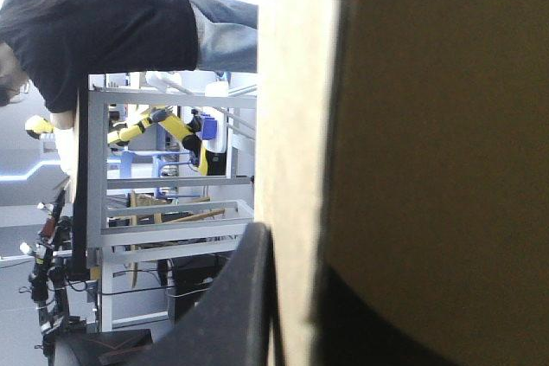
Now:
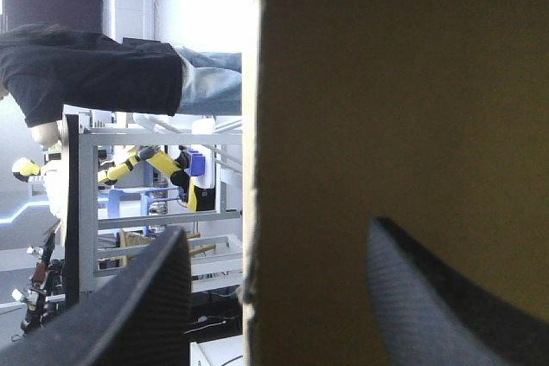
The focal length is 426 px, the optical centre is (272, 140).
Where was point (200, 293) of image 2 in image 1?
[207, 255]
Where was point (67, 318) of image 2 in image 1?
on the gripper
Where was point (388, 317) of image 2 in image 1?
on the gripper
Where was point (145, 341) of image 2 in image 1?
on the gripper
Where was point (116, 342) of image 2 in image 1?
on the gripper
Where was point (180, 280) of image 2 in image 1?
on the gripper
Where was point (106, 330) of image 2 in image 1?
on the gripper
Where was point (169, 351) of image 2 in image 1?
on the gripper
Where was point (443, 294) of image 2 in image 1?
on the gripper
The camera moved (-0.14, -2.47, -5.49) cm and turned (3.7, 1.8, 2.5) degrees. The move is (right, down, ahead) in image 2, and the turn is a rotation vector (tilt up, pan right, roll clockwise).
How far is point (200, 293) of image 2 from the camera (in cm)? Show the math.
In image 1: (207, 255)
Lens distortion: small
With the camera's turn undone = (207, 255) rotated by (-3.7, -1.8, -2.5) degrees = (198, 289)
Disparity in y = 289 - 293 = -4 px, too small to triangulate
Depth: about 189.1 cm
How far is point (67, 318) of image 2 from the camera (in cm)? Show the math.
In image 1: it moves with the camera, so can't triangulate
Depth: about 7.4 cm
